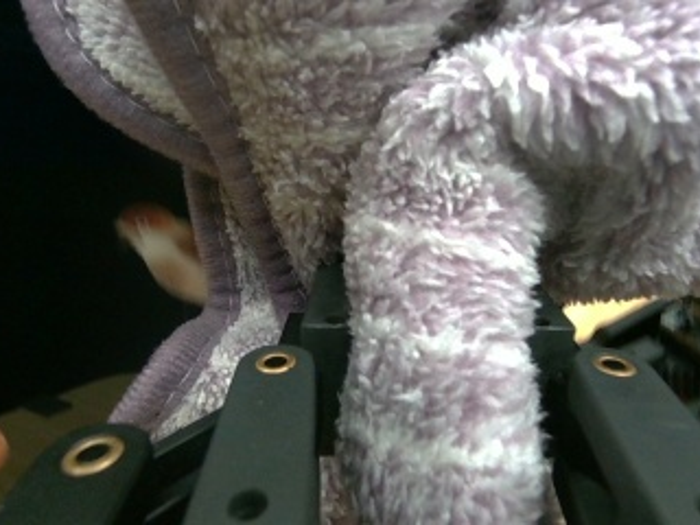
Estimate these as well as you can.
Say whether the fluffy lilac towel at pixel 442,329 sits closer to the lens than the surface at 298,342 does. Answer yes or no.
yes

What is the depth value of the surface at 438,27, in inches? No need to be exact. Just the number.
3

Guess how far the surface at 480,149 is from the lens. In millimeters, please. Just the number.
72

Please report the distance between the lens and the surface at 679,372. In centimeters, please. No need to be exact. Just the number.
16

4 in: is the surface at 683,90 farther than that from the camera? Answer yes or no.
no

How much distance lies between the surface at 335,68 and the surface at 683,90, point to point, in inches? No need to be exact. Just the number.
2

